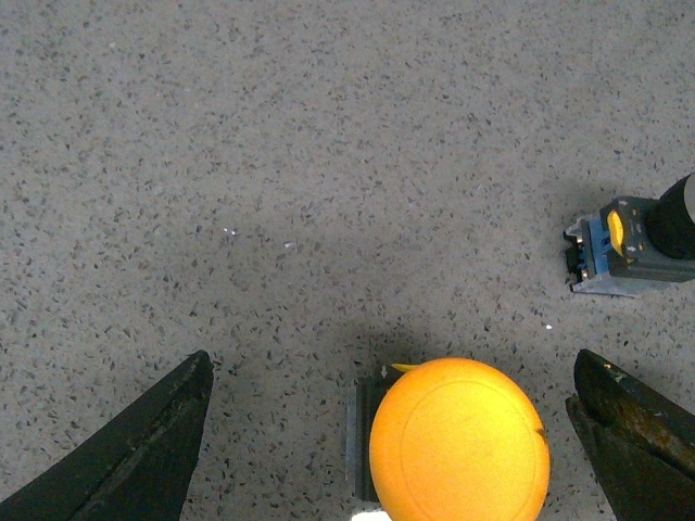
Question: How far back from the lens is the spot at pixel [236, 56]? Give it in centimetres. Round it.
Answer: 20 centimetres.

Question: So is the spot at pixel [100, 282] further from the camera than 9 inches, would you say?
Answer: No.

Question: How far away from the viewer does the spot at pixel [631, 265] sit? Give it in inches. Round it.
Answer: 6 inches.

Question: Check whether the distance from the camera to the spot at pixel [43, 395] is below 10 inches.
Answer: Yes.

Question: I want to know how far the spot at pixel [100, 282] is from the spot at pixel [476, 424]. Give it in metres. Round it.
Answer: 0.14 metres.

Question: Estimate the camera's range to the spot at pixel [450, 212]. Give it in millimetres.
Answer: 192 millimetres.

